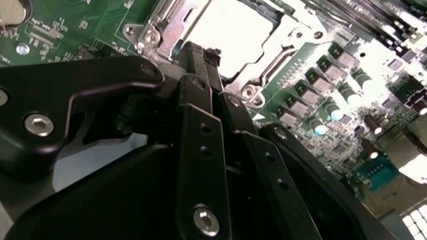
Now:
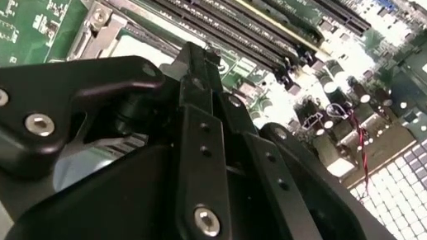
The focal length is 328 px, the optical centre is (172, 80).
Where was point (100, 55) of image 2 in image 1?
[187, 16]
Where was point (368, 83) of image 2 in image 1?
out of view
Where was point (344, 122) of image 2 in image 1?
out of view
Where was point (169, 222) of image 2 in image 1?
on the gripper
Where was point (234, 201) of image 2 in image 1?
on the gripper
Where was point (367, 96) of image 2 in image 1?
out of view
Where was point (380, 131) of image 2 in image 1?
out of view
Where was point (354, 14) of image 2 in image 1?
out of view
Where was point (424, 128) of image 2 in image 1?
out of view
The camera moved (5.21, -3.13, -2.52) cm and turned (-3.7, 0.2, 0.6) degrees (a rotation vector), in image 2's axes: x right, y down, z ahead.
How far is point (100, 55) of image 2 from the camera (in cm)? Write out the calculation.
In image 1: (187, 16)
Lens distortion: small
Corrected for the turn = (187, 16) rotated by (3.7, -0.2, -0.6) degrees = (185, -6)
Disparity in x = 185 - 100 = 85 px
Pixels from centre = 185 - 172 = 13 px
Depth = (focal length × move right - pixels from centre × move ahead) / disparity = (328 × 5.21 - 13 × (-2.52)) / 85 = (1708.88 - (-32.76)) / 85 = 1741.64 / 85 = 20.5 cm
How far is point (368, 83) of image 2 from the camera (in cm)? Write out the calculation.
In image 1: out of view, so can't triangulate
Estimated depth ≈ 21.6 cm
